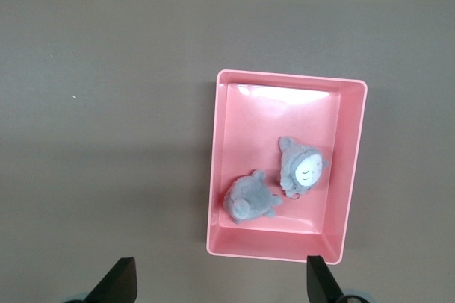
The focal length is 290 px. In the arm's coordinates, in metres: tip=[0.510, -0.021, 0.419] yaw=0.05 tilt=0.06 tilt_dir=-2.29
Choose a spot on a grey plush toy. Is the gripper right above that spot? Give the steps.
Grey plush toy: pixel (249, 200)
Where the gripper would land: (242, 152)
Offset right in the image ≈ 0.015 m
Offset up in the image ≈ -0.078 m
Image right, in the arm's axes = (cos(yaw), sin(yaw)) = (cos(0.05), sin(0.05)) = (0.999, 0.050)
Image up, in the arm's axes = (-sin(yaw), cos(yaw)) = (-0.050, 0.999)
Move = offset right × image right + offset up × image up = 0.015 × (0.999, 0.050) + (-0.078) × (-0.050, 0.999) = (0.019, -0.077) m
Goal = tip + move = (0.510, -0.021) + (0.019, -0.077) = (0.529, -0.098) m
Distance to move = √(0.019² + (-0.077)²) = 0.079 m
Lined up (within 0.02 m)? 0.079 ≥ 0.02, so no
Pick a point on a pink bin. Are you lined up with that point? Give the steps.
Pink bin: pixel (261, 107)
Where the gripper would land: (242, 152)
Offset right in the image ≈ 0.040 m
Offset up in the image ≈ 0.089 m
Image right, in the arm's axes = (cos(yaw), sin(yaw)) = (cos(0.05), sin(0.05)) = (0.999, 0.050)
Image up, in the arm's axes = (-sin(yaw), cos(yaw)) = (-0.050, 0.999)
Move = offset right × image right + offset up × image up = 0.040 × (0.999, 0.050) + 0.089 × (-0.050, 0.999) = (0.036, 0.091) m
Goal = tip + move = (0.510, -0.021) + (0.036, 0.091) = (0.546, 0.070) m
Distance to move = √(0.036² + 0.091²) = 0.098 m
Lined up (within 0.02 m)? 0.098 ≥ 0.02, so no
